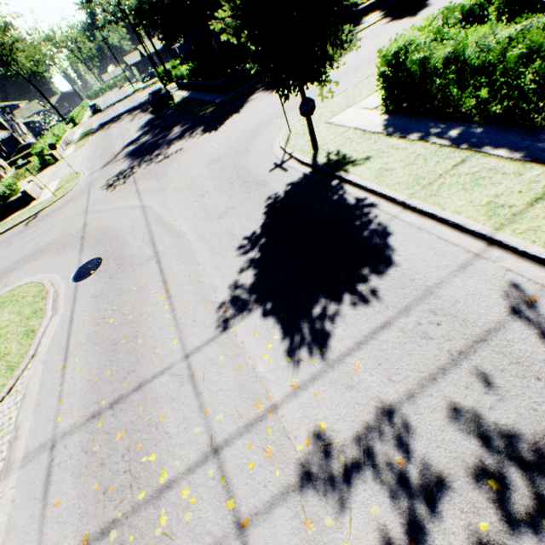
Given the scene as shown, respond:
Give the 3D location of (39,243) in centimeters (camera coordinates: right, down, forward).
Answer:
(-1078, -136, 1262)

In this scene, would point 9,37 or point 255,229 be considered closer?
point 255,229

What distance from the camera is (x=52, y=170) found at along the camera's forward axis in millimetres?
26000

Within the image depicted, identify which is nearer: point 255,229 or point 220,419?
point 220,419

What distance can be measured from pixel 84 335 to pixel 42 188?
67.6 feet

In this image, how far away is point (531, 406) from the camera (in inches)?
117

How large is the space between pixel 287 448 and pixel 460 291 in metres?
3.37

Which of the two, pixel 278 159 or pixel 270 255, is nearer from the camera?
pixel 270 255

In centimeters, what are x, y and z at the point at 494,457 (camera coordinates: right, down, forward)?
(229, 191, 282)

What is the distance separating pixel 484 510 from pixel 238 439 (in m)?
2.77

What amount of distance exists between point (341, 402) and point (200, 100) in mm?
26393

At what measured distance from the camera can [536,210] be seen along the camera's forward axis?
449 centimetres

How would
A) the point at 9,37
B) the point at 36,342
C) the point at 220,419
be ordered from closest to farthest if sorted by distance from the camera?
the point at 220,419 < the point at 36,342 < the point at 9,37

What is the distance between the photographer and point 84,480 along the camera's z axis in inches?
163

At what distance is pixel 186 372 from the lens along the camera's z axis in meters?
4.86

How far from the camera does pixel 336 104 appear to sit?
11.1 meters

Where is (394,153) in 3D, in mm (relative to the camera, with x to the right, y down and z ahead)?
(3197, -3108, 7129)

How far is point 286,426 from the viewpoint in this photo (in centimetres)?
370

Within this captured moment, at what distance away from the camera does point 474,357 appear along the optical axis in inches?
137

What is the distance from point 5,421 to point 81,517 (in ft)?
10.9

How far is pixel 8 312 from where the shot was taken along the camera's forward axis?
8.76 metres

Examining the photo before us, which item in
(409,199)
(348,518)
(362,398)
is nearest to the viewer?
(348,518)

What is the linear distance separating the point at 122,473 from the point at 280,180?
25.8 feet
